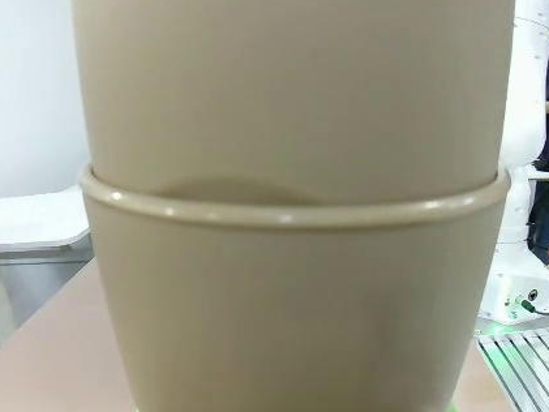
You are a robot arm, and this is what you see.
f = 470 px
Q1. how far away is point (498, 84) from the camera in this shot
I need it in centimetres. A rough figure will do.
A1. 6

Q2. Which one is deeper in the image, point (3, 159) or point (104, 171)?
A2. point (3, 159)

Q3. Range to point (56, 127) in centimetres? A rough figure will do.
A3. 246

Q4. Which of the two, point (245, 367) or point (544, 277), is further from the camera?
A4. point (544, 277)

